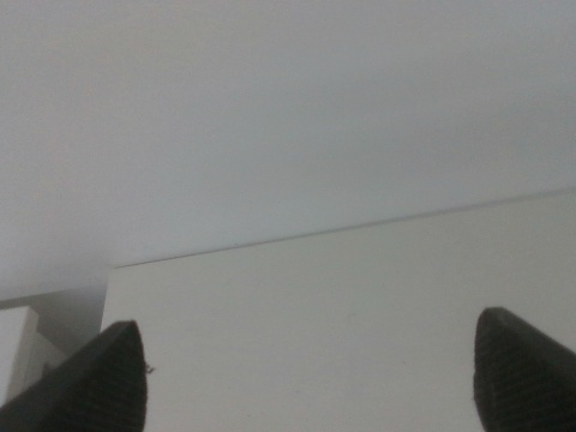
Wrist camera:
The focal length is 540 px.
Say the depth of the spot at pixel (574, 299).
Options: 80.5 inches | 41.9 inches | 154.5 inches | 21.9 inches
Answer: 21.9 inches
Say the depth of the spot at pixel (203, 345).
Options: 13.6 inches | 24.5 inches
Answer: 24.5 inches
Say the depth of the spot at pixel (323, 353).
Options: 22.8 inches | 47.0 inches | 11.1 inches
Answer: 22.8 inches
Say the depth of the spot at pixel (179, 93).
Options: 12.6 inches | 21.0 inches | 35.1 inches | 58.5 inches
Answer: 21.0 inches
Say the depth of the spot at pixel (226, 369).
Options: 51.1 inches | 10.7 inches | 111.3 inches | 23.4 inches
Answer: 23.4 inches
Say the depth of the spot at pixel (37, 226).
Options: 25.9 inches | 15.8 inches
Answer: 25.9 inches
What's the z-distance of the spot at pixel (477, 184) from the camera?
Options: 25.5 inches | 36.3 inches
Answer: 25.5 inches
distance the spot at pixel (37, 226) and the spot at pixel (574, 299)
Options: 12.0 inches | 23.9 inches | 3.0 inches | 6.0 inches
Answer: 23.9 inches
